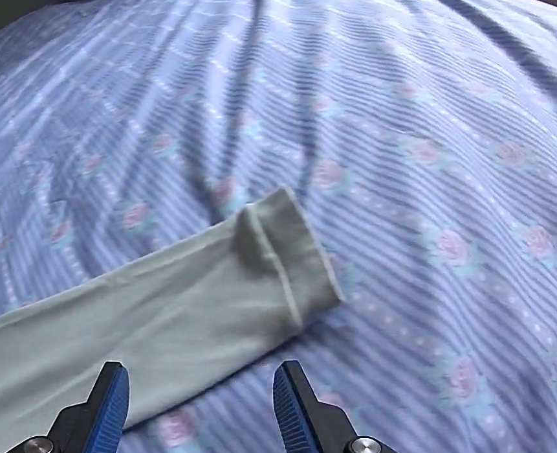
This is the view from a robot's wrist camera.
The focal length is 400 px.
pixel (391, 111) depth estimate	10.6 in.
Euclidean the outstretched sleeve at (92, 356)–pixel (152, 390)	1.7 in.
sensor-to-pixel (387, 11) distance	15.3 in.
